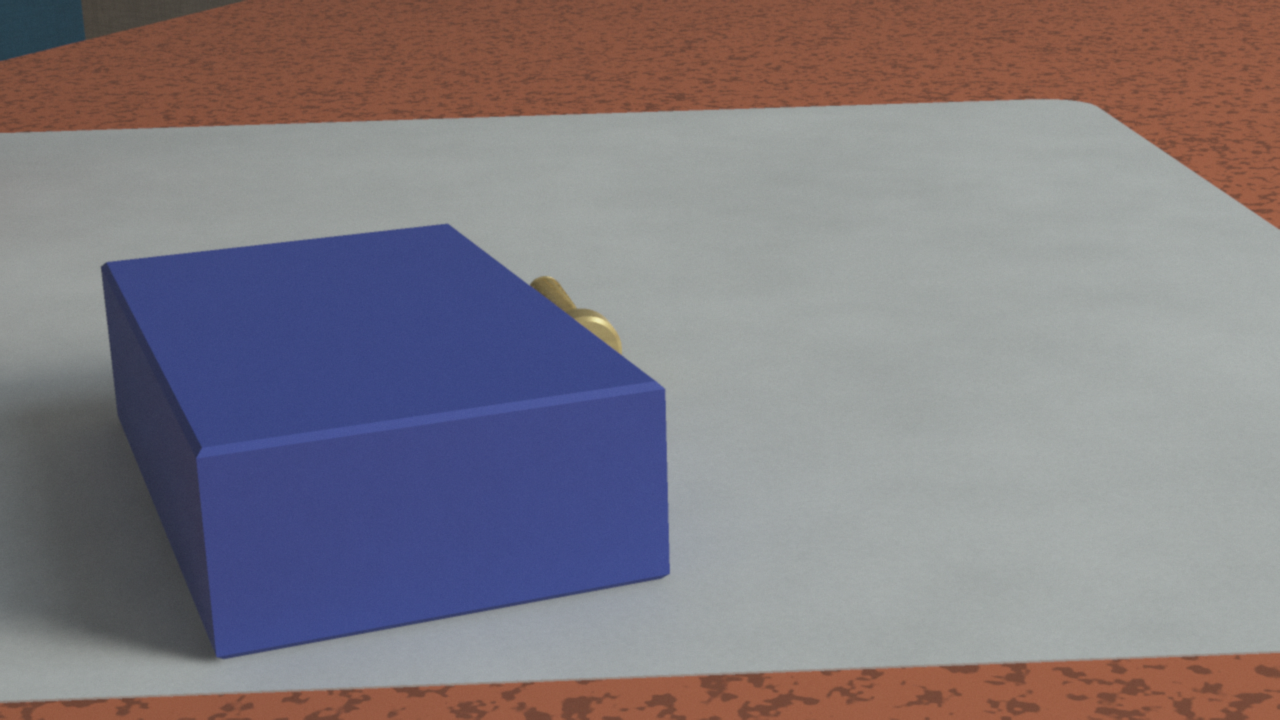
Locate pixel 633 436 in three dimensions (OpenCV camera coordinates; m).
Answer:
(-0.001, 0.009, 0.219)

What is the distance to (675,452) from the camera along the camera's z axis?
267mm

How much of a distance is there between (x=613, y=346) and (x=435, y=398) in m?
0.080

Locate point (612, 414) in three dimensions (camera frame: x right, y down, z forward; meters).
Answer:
(-0.003, 0.006, 0.217)

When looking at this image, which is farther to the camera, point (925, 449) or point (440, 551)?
point (925, 449)

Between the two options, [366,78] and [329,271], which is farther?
[366,78]

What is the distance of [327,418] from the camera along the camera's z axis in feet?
0.687

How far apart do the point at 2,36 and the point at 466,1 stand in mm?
473

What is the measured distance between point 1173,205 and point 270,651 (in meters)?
0.249

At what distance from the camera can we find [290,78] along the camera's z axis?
23.31 inches

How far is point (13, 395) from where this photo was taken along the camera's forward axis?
29.9cm

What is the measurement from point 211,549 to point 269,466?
0.42 inches

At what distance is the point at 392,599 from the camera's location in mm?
213

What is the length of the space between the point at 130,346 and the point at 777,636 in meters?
0.097

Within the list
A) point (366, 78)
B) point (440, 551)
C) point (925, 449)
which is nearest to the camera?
point (440, 551)

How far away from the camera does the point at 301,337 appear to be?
0.239m

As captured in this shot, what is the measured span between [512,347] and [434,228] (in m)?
0.065

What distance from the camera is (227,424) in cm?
20.8

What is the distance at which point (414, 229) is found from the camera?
292 mm

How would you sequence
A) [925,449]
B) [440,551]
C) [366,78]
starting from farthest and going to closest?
[366,78]
[925,449]
[440,551]

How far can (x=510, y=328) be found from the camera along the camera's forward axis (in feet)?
0.788

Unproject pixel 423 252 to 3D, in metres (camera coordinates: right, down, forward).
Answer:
(-0.031, -0.015, 0.278)

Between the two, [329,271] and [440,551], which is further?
[329,271]
